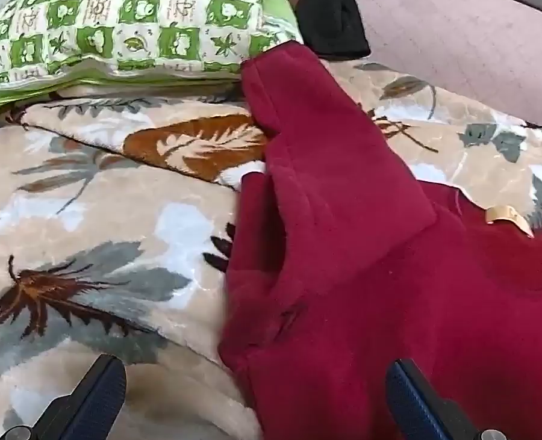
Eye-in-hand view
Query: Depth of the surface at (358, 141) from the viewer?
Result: 30.4 cm
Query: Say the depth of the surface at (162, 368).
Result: 17.1 cm
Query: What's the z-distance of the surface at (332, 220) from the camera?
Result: 21.8 cm
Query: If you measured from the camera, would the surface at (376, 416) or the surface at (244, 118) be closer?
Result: the surface at (376, 416)
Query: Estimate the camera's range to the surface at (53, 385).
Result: 15.5 cm
